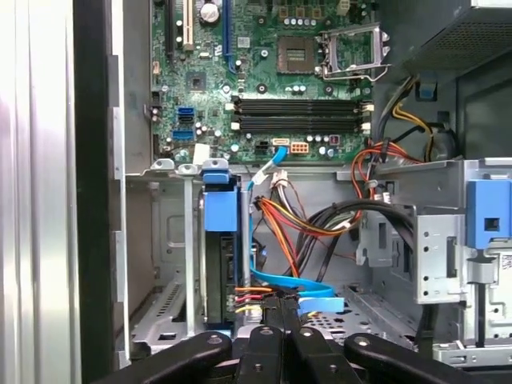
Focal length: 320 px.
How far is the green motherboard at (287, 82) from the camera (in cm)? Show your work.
Physical size ~ 24.0 cm
Opposite edges: (152, 82), (370, 82)
Size in the image = 370 - 152 = 218 px
Distance = focal length * physical size / size in the image = 320 * 24.0 / 218 = 35.2 cm
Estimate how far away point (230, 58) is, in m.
0.33
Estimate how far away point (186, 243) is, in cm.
21.1
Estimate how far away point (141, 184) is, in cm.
30.9
